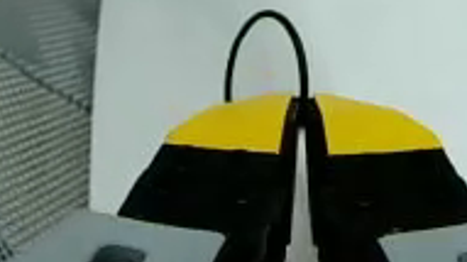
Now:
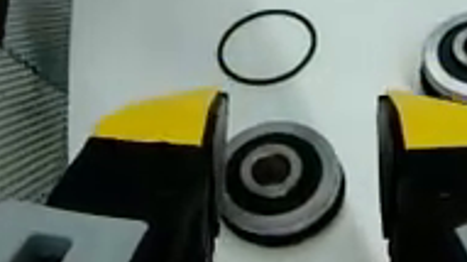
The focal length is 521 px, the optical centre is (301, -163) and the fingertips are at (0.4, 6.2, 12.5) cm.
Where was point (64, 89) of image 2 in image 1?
[90, 114]
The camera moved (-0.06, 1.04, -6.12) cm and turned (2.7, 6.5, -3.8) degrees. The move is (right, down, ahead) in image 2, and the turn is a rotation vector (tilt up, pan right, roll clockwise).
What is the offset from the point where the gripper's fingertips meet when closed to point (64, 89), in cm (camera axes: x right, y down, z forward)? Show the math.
Match in image 1: (90, 114)
Lens distortion: too large to triangulate
Depth by eye ≈ 21.2 cm
Right of the camera ≈ -11.5 cm
Down from the camera ≈ 12.2 cm
Offset = (right, down, depth) - fingertips = (-11.5, 12.2, 21.2) - (0.4, 6.2, 12.5) = (-11.9, 6.0, 8.7) cm
Would the fingertips close on that exact spot? no
